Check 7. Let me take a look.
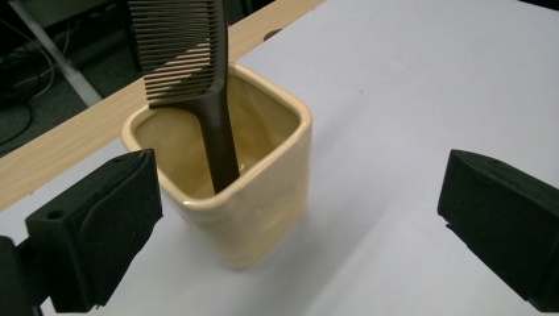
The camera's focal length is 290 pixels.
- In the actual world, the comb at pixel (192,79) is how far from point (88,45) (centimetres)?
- 177.3 cm
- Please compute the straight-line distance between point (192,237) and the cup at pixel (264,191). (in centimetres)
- 11.2 cm
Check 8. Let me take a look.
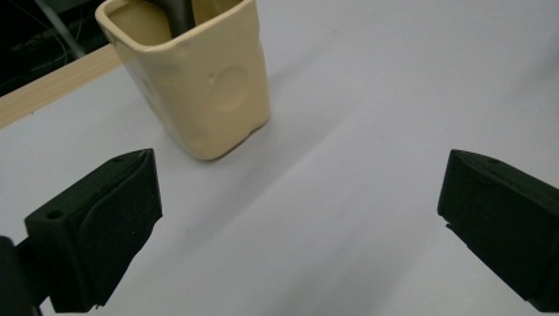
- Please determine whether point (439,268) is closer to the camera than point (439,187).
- yes
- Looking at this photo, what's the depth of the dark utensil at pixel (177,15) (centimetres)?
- 19.4 cm
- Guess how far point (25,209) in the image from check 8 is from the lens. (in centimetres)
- 21.9 cm
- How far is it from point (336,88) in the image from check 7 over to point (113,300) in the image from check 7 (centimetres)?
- 27.6 cm
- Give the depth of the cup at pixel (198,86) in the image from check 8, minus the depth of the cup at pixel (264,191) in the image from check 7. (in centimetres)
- 3.1 cm
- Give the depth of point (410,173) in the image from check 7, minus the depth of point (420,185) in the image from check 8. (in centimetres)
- 3.8 cm
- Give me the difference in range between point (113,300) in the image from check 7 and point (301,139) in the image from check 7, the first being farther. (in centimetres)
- 6.0 cm
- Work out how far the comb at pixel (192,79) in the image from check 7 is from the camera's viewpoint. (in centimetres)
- 16.1 cm
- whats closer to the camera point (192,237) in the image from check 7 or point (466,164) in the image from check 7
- point (466,164) in the image from check 7
